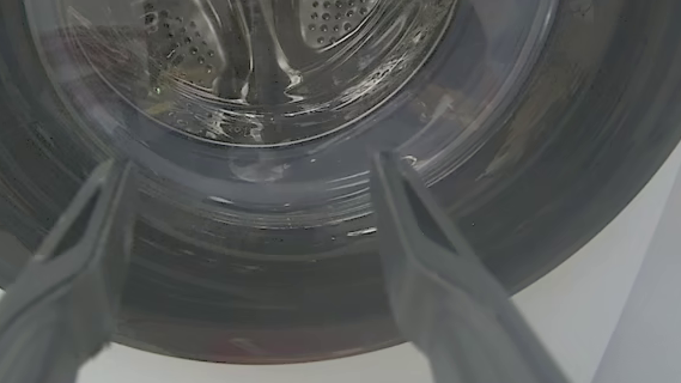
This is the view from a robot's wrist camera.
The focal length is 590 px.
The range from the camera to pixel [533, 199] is 39 centimetres.
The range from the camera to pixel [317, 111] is 43 centimetres.
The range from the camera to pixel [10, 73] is 30 centimetres.
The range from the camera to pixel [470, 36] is 40 centimetres.
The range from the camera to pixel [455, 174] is 40 centimetres.
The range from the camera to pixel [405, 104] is 43 centimetres.
